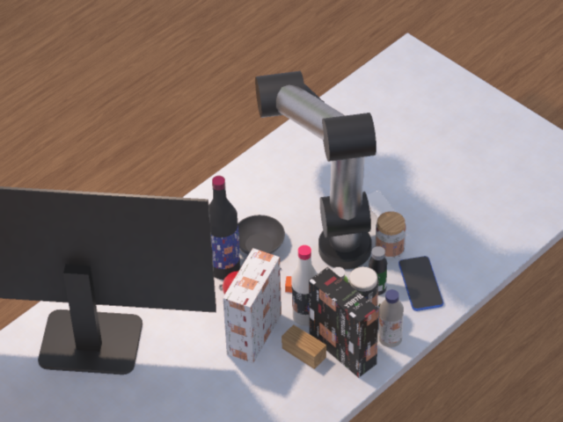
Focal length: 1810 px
* **straight-line distance the bottle at (223, 231) to the spot at (403, 242):** 0.44 meters
* **real distance the spot at (359, 396) to the monitor at (103, 267):** 0.63 meters
* **the spot at (24, 292) depth from viewpoint:** 3.99 meters
* **Distance (the spot at (226, 416), the spot at (369, 223)):** 0.56 meters
